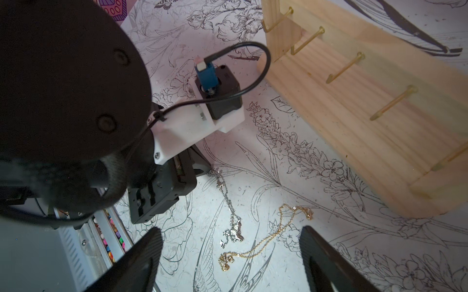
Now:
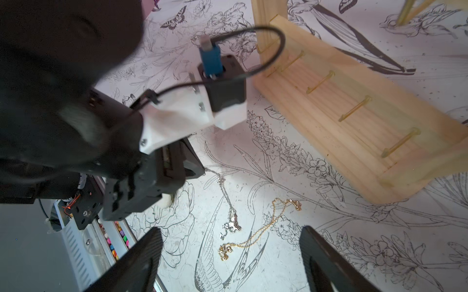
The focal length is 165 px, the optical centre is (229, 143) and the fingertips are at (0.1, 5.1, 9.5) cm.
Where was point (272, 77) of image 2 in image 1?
[280, 62]
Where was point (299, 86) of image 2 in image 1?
[313, 73]
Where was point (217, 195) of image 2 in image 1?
[217, 198]
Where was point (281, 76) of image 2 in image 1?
[292, 60]
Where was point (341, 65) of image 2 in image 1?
[376, 44]
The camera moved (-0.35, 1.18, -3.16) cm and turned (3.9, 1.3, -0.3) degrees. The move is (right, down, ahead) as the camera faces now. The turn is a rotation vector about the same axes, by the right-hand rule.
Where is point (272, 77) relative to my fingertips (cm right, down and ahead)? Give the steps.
Match in image 1: (280, 62)
Lens distortion: small
Corrected for the turn = (280, 62) rotated by (-3.9, -1.3, 0.3) degrees = (275, 76)
Parallax in x = 275 - 272 = 3 px, too small to triangulate
Estimated depth ≈ 27.3 cm
Right of the camera ≈ 7.1 cm
Down from the camera ≈ -10.2 cm
From the fingertips = (right, down, depth) - fingertips = (7.1, -10.2, 27.3) - (0.1, 5.1, 9.5) = (7.0, -15.3, 17.8) cm
Is that point where the fingertips would close? no
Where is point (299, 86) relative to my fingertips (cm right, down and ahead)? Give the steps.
Match in image 1: (313, 73)
Lens distortion: small
Corrected for the turn = (313, 73) rotated by (-3.9, -1.3, 0.3) degrees = (307, 87)
Parallax in x = 307 - 299 = 8 px, too small to triangulate
Estimated depth ≈ 25.2 cm
Right of the camera ≈ 10.7 cm
Down from the camera ≈ -8.1 cm
From the fingertips = (right, down, depth) - fingertips = (10.7, -8.1, 25.2) - (0.1, 5.1, 9.5) = (10.6, -13.2, 15.7) cm
Is that point where the fingertips would close? no
